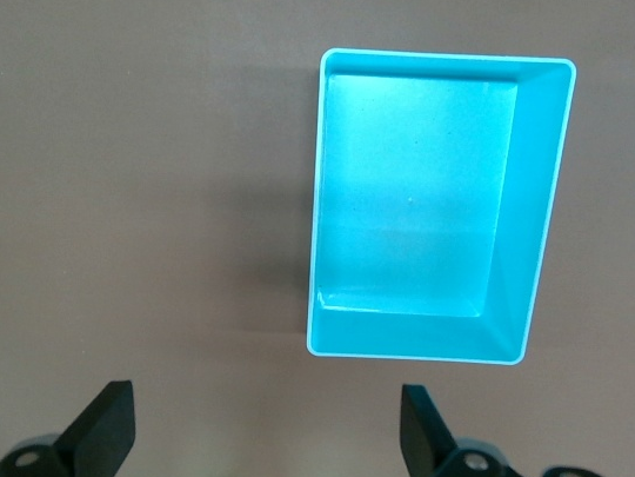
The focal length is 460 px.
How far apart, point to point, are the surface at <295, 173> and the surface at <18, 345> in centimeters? The estimated distance from the surface at <18, 345> to the surface at <295, 173> is 44.9cm.
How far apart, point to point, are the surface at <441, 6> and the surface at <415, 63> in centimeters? The estimated distance from the surface at <415, 63> to the surface at <441, 6> is 9.6cm.
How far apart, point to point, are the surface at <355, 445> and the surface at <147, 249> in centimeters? The estimated distance from the surface at <147, 249> to the surface at <355, 445> is 40.0cm.
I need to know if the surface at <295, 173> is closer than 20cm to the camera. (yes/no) no
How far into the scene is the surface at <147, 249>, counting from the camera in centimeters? Seen from the camera, the surface at <147, 249> lies at a depth of 57.5cm.
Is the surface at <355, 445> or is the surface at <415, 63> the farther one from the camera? From the camera's viewpoint, the farther of the surface at <355, 445> and the surface at <415, 63> is the surface at <355, 445>.
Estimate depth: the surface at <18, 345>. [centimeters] Measured from the camera, the surface at <18, 345> is 60.8cm away.
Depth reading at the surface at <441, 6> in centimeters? Relative to the camera, the surface at <441, 6> sits at a depth of 50.6cm.
